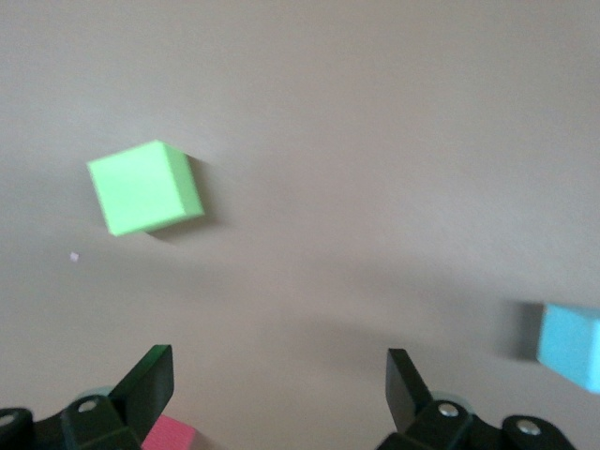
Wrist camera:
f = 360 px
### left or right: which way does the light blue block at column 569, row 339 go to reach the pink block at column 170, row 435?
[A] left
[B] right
A

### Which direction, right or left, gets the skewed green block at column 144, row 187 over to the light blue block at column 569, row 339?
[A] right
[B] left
A

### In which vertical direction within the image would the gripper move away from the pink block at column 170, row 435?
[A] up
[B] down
A

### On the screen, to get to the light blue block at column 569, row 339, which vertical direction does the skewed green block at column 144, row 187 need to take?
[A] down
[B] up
A

